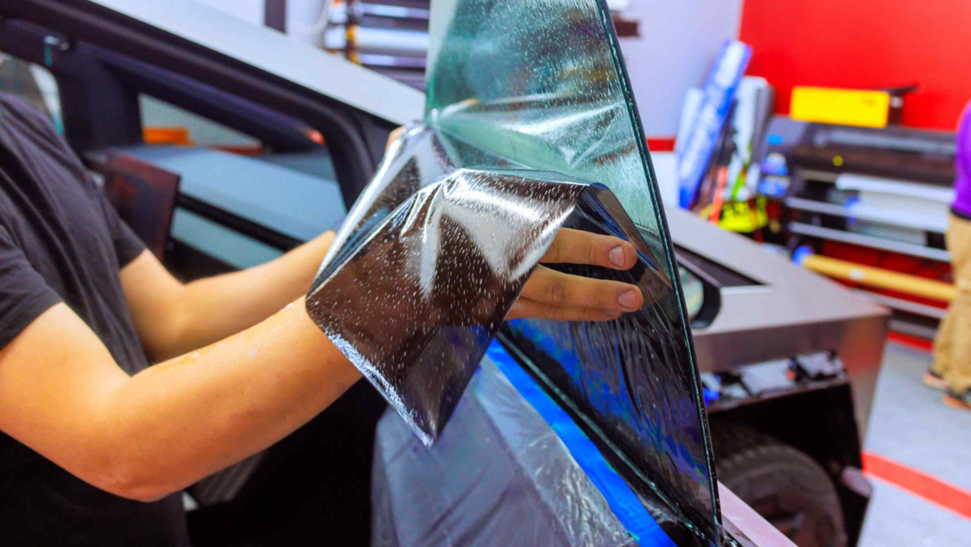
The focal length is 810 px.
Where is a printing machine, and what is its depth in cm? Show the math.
Position in the image: (865, 195)
Edge pixels: (772, 122), (947, 261)
Apparent size = √((947 − 772)² + (261 − 122)²) = 223 px
Physical size ≈ 120.0 cm
Distance from the camera = focal length × physical size ÷ apparent size = 810 × 120.0 ÷ 223 = 435.9 cm
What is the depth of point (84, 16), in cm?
156.2
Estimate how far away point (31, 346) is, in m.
1.096
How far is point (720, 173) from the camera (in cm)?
551.0
